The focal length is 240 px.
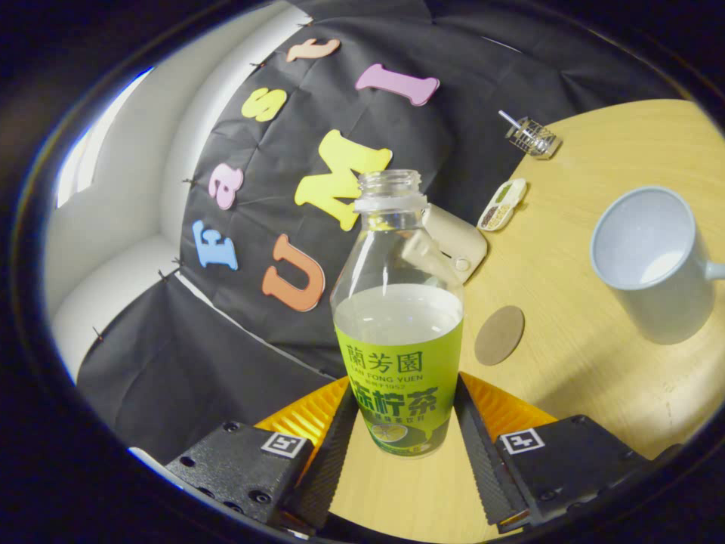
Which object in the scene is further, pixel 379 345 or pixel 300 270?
pixel 300 270

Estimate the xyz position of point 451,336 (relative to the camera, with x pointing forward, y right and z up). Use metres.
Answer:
(0.088, 0.034, -0.029)

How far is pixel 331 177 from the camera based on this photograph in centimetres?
76.4

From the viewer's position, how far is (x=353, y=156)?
0.71 meters

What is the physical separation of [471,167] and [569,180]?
368mm

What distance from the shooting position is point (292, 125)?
71.5 cm

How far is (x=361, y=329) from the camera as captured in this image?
90 millimetres

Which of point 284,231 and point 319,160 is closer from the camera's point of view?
point 319,160

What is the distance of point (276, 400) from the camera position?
84.9 centimetres

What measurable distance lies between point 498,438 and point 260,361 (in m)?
1.12

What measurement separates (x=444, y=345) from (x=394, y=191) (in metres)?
0.07

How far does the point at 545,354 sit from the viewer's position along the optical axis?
0.18m

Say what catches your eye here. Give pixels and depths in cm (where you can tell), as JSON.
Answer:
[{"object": "pale cup", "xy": [652, 261]}, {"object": "round brown coaster", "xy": [499, 334], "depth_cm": 28.8}, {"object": "small long dish", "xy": [502, 204], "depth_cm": 50.0}, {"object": "tabletop", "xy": [596, 363], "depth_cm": 11.2}, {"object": "bottle", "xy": [398, 317], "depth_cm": 8.6}, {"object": "little wire basket", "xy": [532, 137]}]

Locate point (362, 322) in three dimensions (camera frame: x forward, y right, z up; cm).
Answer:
(9.0, 0.0, -2.1)

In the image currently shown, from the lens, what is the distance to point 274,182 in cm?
82.4

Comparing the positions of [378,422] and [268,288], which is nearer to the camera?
[378,422]

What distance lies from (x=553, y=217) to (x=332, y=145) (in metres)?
0.71

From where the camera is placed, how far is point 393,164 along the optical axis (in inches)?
27.08
